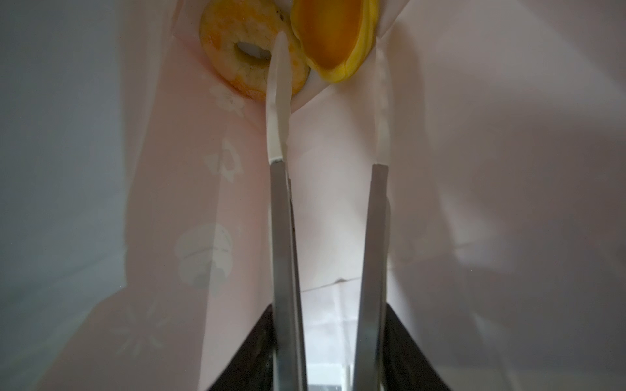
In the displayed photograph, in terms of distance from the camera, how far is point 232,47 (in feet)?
0.681

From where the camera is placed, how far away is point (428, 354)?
0.148 metres

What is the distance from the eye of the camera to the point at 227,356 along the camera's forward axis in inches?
9.36

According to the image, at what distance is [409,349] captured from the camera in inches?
2.71

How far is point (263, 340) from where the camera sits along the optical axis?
7.3 cm

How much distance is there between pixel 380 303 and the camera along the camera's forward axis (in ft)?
0.270

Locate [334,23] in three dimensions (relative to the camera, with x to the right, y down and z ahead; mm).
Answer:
(5, -117, 165)

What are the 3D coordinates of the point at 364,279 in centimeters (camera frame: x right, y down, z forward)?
(1.5, 3.3, 8.7)

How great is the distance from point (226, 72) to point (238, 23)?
4.6 centimetres

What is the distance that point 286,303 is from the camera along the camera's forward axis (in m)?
0.081

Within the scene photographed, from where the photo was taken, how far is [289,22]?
190mm

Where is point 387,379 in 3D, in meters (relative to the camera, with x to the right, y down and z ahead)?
(0.021, 0.063, 0.078)

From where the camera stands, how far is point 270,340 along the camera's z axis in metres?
0.077

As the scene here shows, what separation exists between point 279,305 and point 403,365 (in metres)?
0.044

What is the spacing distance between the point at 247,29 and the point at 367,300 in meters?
0.223
